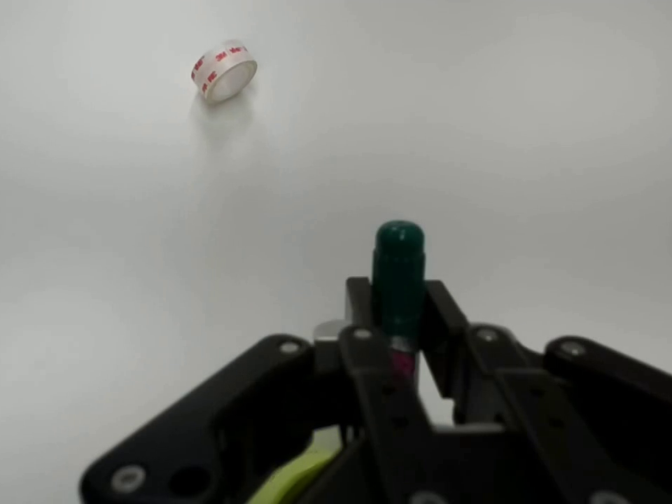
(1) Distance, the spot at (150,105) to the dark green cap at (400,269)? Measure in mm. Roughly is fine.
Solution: 270
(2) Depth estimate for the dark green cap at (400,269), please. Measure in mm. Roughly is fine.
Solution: 163
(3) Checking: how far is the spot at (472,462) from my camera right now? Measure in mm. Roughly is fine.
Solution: 90
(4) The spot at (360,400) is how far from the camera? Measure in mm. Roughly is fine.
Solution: 96
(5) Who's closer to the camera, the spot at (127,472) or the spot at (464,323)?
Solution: spot at (127,472)
